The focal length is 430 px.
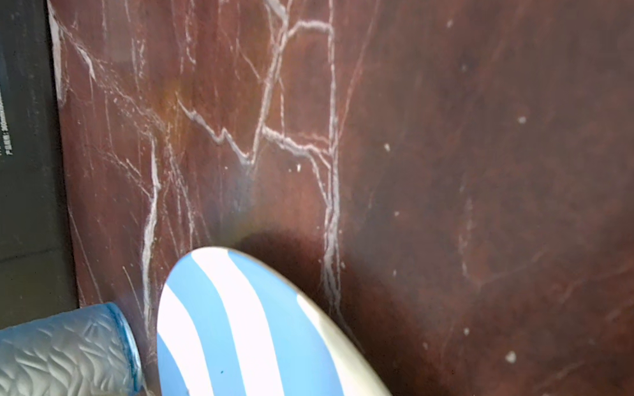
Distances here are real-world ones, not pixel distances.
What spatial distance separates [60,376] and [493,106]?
0.978ft

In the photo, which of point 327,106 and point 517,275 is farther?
point 327,106

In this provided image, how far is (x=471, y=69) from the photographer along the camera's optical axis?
0.080 metres

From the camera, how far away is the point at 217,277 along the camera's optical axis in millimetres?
163

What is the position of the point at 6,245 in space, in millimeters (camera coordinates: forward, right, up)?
(358, -226, -34)

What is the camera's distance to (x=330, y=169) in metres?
0.118

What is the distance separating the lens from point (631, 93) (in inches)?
2.33

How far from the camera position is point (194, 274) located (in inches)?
7.03

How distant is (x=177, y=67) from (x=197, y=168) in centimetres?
3.6

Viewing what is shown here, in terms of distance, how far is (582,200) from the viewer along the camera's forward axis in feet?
0.220

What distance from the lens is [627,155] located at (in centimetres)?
6.1

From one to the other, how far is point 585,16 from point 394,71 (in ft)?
0.132

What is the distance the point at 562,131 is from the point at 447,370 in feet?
0.190

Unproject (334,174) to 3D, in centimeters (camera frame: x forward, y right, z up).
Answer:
(11.7, 0.5, 0.6)

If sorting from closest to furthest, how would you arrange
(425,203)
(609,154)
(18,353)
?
(609,154) < (425,203) < (18,353)

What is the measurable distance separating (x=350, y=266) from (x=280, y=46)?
0.060m

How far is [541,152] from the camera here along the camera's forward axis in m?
0.071

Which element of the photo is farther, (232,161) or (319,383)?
(232,161)

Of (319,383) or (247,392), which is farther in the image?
(247,392)

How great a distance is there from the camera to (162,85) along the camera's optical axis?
19.3 centimetres

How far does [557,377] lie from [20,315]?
0.432 m

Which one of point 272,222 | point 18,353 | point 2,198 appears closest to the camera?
point 272,222

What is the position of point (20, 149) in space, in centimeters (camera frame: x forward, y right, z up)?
(33.1, -19.8, 3.0)
